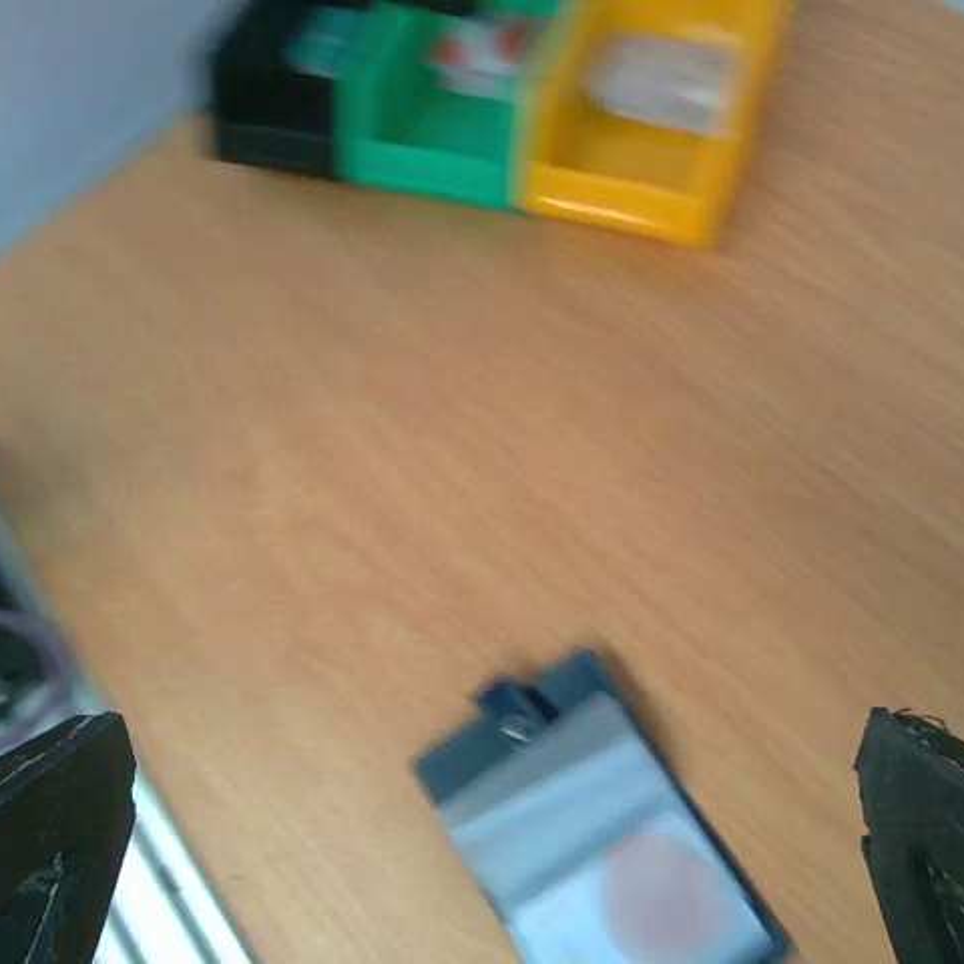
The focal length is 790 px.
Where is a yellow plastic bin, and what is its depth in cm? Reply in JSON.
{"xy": [577, 135], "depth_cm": 53.0}
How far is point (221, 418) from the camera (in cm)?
50.2
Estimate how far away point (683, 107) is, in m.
0.51
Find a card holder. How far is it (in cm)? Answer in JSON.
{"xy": [595, 858], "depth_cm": 35.5}
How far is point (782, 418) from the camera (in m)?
0.43
